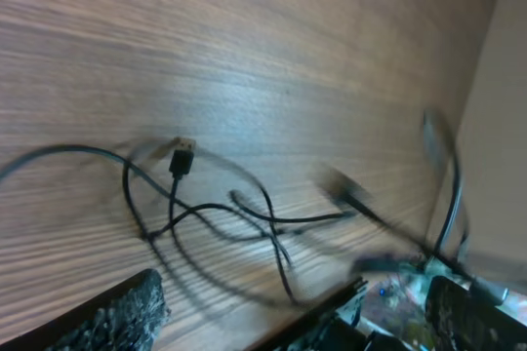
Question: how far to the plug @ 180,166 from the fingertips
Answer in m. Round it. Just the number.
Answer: 0.19

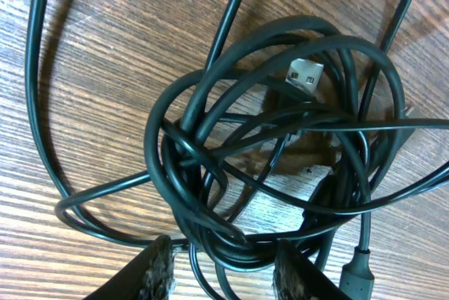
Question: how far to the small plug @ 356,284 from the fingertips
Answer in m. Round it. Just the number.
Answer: 0.08

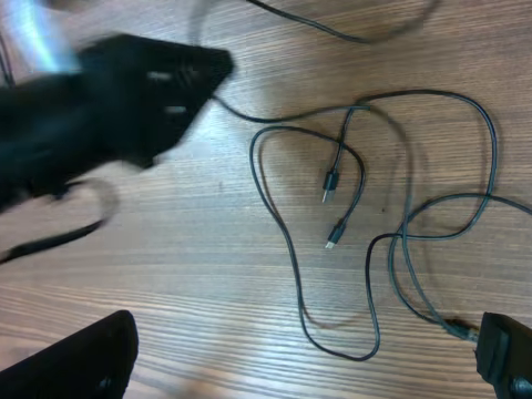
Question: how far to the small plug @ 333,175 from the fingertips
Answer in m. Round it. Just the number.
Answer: 0.25

